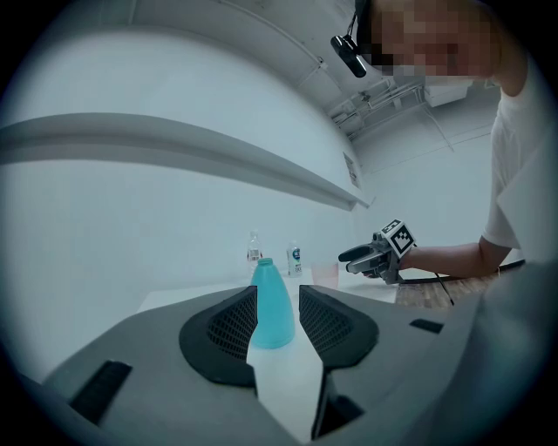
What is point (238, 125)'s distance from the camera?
61.8 centimetres

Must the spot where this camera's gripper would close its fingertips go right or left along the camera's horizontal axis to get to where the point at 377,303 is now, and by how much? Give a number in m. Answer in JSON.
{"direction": "right", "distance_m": 0.051}

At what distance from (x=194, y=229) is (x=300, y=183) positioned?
2.917 ft

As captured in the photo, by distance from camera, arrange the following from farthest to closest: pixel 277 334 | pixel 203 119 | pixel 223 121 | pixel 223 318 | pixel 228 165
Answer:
pixel 228 165 → pixel 223 121 → pixel 203 119 → pixel 277 334 → pixel 223 318

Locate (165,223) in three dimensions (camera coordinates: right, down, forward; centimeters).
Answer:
(-49.1, 0.4, 46.2)

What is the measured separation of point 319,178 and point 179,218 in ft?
3.493

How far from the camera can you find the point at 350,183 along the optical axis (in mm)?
1593

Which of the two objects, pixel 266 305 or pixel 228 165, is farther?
pixel 228 165

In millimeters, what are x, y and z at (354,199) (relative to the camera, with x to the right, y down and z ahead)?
(1069, -337, 1718)

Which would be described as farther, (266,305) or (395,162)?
(395,162)

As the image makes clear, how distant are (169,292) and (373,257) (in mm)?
682

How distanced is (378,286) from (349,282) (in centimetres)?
10.9

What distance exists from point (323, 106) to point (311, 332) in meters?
2.678

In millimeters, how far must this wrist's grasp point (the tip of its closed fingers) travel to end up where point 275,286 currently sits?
91

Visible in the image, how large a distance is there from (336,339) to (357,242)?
2.034 m

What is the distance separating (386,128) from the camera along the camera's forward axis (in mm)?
1829

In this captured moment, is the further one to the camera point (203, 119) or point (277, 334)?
point (203, 119)

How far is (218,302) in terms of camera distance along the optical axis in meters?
0.074

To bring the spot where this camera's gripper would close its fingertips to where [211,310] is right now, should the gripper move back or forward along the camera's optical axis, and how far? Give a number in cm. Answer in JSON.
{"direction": "back", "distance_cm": 4.6}

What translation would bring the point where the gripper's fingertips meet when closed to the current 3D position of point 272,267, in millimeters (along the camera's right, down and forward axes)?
(-19, 20, 95)

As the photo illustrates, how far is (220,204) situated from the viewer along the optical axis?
2.101 ft

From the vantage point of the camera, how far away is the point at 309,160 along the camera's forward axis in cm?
102.3

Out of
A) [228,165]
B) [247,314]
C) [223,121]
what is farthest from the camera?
[228,165]

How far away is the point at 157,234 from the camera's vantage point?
433 mm

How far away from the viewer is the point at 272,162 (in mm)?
831

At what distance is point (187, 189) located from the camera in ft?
1.791

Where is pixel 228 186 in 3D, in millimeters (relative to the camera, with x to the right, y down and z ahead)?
(-280, -198, 688)
